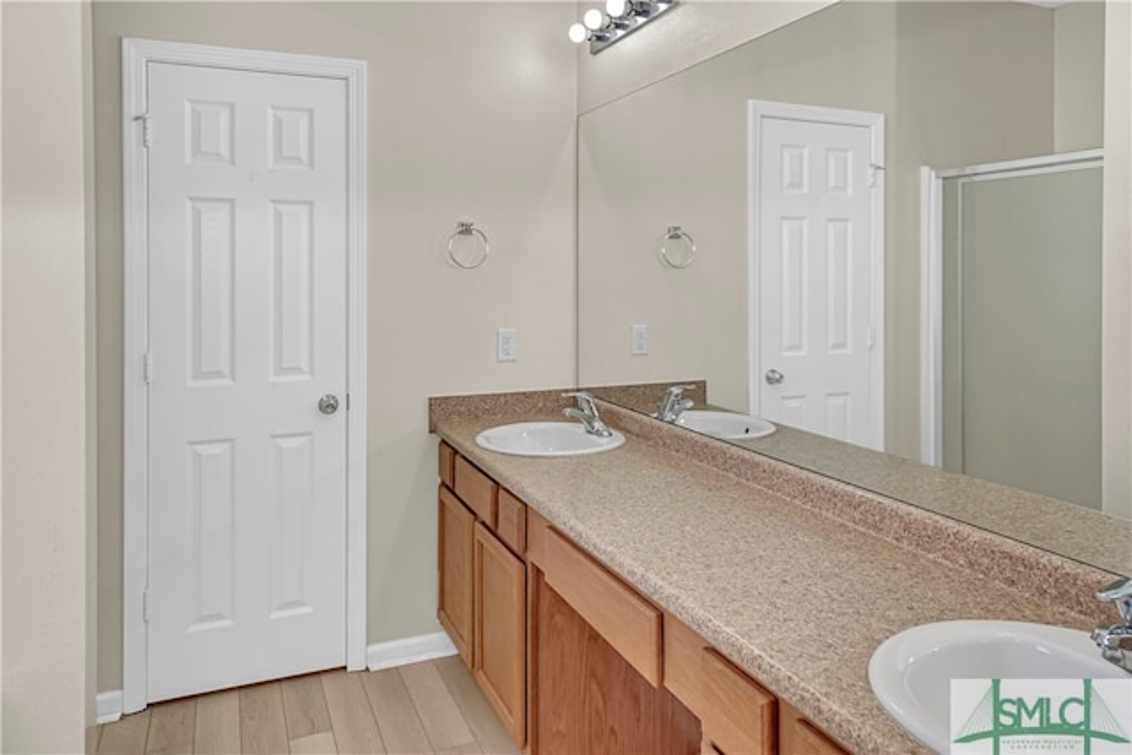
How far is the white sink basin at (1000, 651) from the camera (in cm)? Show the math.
Endpoints: (889, 715), (1087, 632)
Actual size ≈ 28.0 cm
Size in the image = √((1087 − 889)² + (715 − 632)²) = 215 px
Focal length ≈ 830 px
Depth = focal length × actual size ÷ size in the image = 830 × 28.0 ÷ 215 = 108.1 cm
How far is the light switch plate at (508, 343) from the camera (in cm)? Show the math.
Endpoints: (507, 327), (506, 362)
Actual size ≈ 12.4 cm
Size in the image = √((507 − 506)² + (362 − 327)²) = 35 px
Depth = focal length × actual size ÷ size in the image = 830 × 12.4 ÷ 35 = 294.1 cm
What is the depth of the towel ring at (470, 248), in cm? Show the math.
Endpoints: (467, 221), (467, 270)
Actual size ≈ 17.0 cm
Size in the image = 270 − 221 = 49 px
Depth = focal length × actual size ÷ size in the image = 830 × 17.0 ÷ 49 = 288.0 cm
